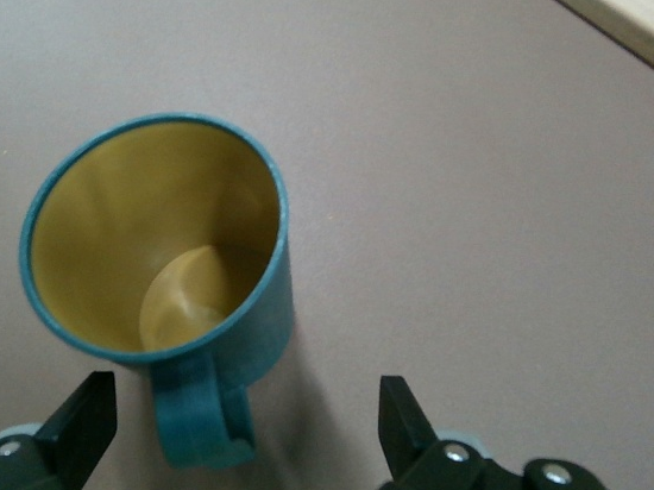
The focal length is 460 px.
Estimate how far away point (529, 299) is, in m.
0.214
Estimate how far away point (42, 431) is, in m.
0.116
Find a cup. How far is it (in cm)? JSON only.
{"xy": [156, 256], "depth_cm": 20.5}
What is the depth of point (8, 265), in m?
0.241
